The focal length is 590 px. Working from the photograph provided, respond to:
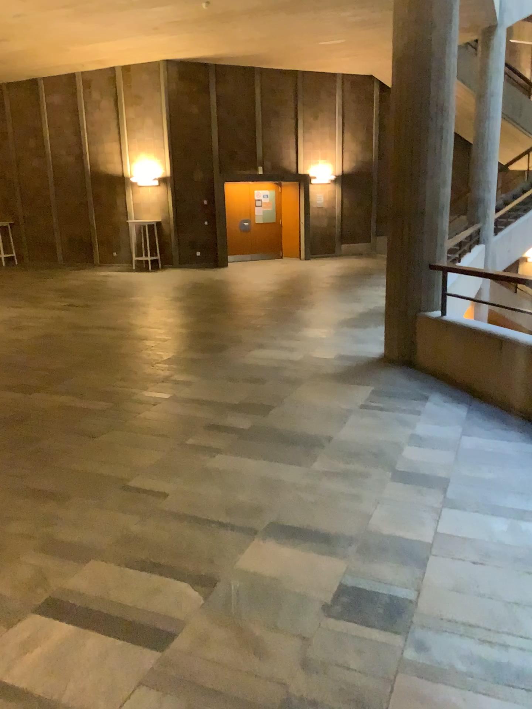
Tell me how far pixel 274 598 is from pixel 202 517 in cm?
71

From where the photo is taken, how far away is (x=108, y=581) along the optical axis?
7.92 ft

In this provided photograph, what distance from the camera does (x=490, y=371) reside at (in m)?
4.41

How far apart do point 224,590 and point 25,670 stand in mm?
755

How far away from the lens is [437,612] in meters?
2.19

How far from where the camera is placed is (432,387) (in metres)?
4.82

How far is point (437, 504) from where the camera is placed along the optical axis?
296 centimetres

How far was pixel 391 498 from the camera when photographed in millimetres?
3033

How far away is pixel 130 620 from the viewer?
2.18 m

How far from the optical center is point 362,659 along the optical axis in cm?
197

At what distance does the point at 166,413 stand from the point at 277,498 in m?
1.56

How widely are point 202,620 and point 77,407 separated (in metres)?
2.71

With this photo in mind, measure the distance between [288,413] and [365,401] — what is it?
63 cm

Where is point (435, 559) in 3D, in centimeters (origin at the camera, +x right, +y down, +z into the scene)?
(73, 91, 251)

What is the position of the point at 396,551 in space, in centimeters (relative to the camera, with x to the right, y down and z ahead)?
(58, 90, 258)

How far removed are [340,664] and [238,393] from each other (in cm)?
292

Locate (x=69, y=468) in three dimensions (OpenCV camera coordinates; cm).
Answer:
(-115, 72, 347)

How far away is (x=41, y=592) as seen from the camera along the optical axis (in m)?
2.35
